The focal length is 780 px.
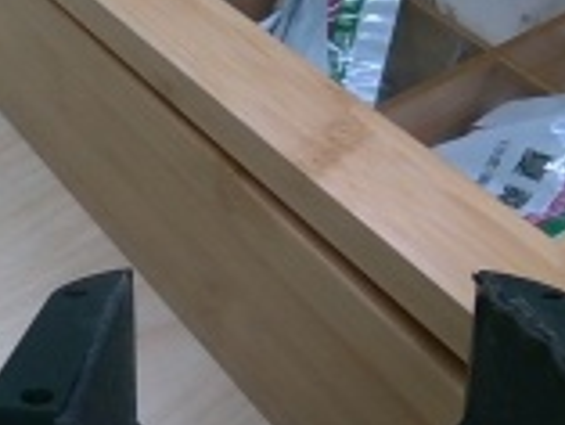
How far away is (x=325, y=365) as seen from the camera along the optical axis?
0.555 ft

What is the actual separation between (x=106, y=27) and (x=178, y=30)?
21 millimetres

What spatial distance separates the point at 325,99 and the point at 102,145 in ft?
0.276

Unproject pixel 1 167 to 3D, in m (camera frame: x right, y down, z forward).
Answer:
(-0.097, -0.015, 0.269)

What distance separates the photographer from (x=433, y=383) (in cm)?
13.9

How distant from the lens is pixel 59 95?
0.230 m

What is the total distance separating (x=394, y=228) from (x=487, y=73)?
0.273ft

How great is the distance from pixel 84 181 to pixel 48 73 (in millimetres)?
35

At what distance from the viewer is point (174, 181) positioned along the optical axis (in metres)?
0.191

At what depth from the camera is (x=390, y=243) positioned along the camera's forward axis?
0.437 ft

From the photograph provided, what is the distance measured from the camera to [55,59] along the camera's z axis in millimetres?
220

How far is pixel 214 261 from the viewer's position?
0.192m

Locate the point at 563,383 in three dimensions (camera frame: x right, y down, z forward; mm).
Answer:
(28, 17, 79)

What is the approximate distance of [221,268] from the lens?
0.192m

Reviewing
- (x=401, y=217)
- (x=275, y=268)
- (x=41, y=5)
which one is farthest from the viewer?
(x=41, y=5)

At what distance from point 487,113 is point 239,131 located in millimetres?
76

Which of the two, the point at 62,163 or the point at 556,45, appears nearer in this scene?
the point at 556,45

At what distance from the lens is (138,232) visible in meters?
0.226

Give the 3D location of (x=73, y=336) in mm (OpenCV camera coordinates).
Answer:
(-23, 14, 85)

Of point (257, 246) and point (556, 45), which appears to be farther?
point (556, 45)

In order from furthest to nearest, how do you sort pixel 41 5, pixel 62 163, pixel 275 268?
pixel 62 163 > pixel 41 5 > pixel 275 268

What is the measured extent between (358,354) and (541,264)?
0.137ft

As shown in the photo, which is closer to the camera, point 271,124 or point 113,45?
point 271,124
